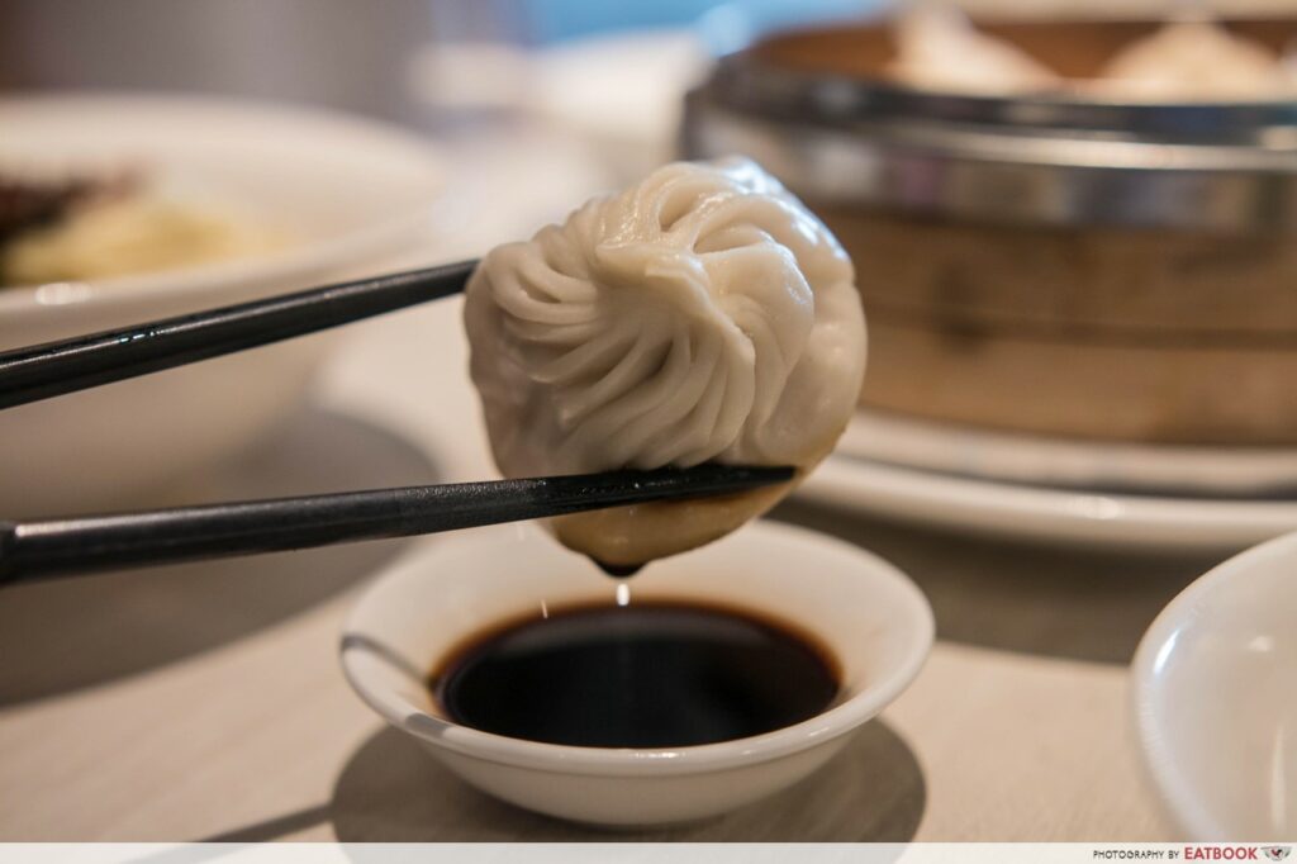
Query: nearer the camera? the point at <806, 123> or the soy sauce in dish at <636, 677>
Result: The soy sauce in dish at <636, 677>
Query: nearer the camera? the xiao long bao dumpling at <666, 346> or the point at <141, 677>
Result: The xiao long bao dumpling at <666, 346>
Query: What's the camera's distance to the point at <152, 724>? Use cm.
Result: About 31.7cm
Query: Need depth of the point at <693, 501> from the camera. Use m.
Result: About 0.281m
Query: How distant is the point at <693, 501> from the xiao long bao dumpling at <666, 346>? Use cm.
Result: About 2.3cm
